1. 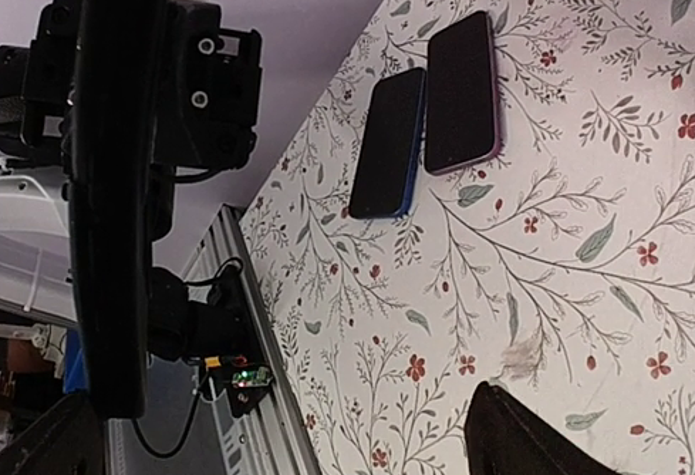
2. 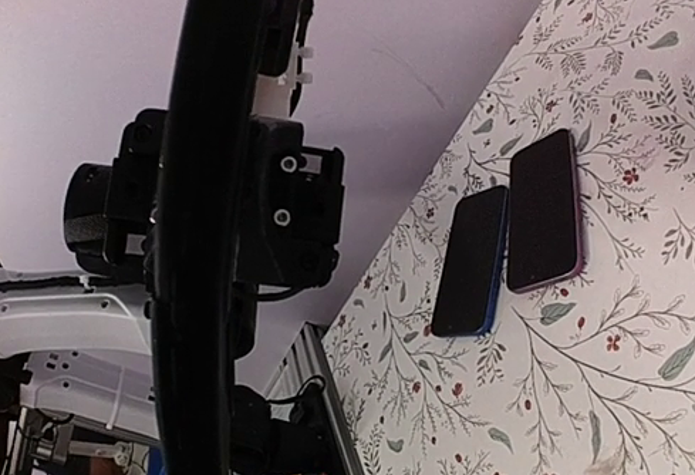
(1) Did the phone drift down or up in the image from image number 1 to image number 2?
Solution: Down
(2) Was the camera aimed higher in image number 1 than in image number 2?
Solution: No
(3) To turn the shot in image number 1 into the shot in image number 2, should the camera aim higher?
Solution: Yes
